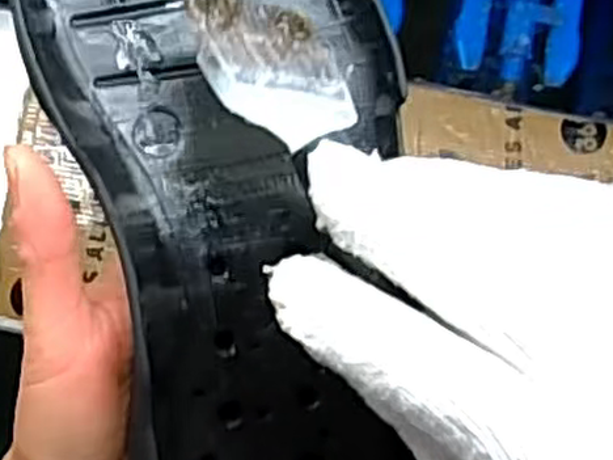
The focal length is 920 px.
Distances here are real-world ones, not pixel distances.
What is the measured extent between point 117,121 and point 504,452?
0.137 meters

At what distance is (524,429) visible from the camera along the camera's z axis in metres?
0.213

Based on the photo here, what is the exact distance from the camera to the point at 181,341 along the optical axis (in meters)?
0.264

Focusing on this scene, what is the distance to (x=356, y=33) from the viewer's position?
273 mm

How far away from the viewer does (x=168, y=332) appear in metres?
0.261

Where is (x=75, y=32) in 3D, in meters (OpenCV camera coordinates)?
(-0.067, -0.058, 0.262)

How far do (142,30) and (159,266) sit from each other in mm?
70

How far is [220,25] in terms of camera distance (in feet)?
0.773

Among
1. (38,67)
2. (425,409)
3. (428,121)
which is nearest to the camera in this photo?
(425,409)

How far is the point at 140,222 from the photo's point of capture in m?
0.257

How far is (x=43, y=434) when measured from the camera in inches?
10.49

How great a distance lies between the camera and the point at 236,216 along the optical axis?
27.1 cm

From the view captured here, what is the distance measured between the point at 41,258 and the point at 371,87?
0.354 feet

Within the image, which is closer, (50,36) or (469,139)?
(50,36)

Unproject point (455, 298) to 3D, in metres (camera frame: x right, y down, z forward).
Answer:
(0.035, 0.016, 0.224)

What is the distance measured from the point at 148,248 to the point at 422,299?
0.081 meters

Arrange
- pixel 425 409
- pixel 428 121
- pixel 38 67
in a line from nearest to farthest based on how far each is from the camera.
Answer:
pixel 425 409 < pixel 38 67 < pixel 428 121

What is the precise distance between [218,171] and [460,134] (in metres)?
0.450

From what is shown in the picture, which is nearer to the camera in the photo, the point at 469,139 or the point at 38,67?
the point at 38,67

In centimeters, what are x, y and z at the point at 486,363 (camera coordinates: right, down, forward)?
(4.1, 3.1, 21.9)

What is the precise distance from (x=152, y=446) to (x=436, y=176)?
10.7 cm

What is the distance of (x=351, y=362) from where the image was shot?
21.9 centimetres
